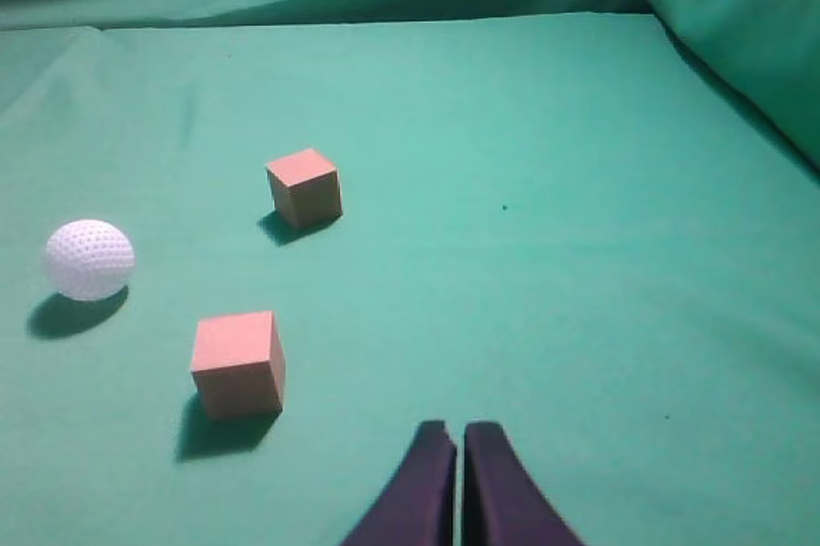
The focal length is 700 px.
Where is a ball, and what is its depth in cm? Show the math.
Position in the image: (89, 259)
Opposite edges: (80, 219), (100, 299)
Size in the image = sqrt((100 - 80)**2 + (299 - 219)**2) = 82 px
Physical size ~ 3.7 cm
Depth = focal length * physical size / size in the image = 700 * 3.7 / 82 = 31.6 cm
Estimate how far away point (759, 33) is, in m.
0.442
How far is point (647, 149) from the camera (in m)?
0.413
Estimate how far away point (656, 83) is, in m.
0.481
